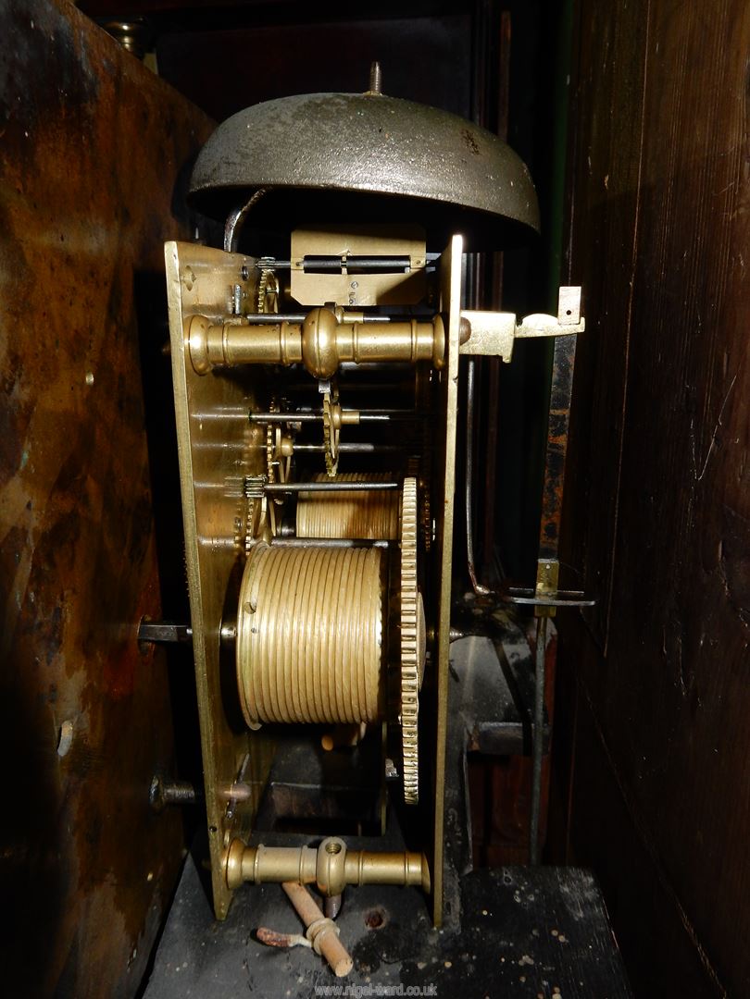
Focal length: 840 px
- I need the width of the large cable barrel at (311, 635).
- 37 mm
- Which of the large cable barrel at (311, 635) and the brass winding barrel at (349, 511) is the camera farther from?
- the brass winding barrel
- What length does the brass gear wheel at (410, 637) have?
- 79 mm
